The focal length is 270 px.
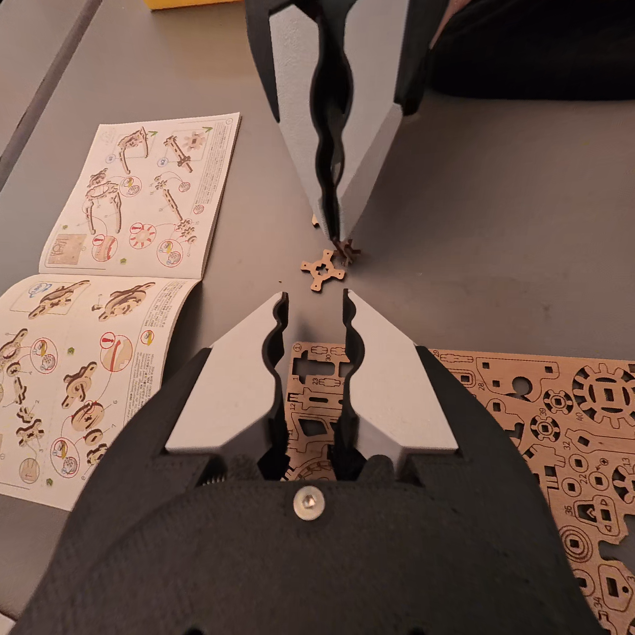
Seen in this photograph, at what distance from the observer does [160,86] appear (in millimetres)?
256

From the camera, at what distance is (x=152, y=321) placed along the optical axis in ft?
0.539

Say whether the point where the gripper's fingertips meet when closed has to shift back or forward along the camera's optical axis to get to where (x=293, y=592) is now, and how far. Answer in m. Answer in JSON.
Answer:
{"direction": "back", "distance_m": 0.113}

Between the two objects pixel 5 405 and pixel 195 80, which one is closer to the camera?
pixel 5 405

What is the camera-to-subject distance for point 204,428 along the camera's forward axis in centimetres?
6.8

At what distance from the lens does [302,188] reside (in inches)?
7.72

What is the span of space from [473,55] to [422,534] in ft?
0.899

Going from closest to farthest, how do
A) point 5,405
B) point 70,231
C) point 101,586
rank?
point 101,586, point 5,405, point 70,231

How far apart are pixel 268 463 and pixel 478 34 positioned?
0.311 meters

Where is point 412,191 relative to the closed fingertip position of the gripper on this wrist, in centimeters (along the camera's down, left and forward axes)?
(-7.2, -6.5, 2.9)

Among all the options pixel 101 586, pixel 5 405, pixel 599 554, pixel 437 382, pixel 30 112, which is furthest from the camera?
pixel 30 112

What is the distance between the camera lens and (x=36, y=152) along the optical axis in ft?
0.839

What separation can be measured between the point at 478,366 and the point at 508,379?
1.5 cm

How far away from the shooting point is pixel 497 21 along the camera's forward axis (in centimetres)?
18.5

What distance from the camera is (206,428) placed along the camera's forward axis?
6.8 centimetres

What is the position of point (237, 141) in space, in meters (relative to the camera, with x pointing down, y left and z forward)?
(-0.146, 0.066, 0.221)

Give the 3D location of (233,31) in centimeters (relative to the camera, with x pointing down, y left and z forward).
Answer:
(-28.2, 8.3, 26.3)

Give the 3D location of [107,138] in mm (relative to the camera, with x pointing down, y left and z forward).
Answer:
(-165, 193, 245)

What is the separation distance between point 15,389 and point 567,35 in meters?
0.422

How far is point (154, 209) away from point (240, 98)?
12.5cm

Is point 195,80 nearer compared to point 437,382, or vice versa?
point 437,382

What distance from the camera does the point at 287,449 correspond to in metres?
0.145

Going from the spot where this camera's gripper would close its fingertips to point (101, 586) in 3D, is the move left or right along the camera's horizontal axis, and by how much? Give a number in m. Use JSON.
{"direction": "left", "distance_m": 0.033}

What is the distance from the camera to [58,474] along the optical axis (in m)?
0.158

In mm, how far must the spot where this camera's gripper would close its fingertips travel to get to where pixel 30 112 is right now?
379

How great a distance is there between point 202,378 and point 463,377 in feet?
0.422

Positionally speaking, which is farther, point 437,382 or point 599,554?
point 599,554
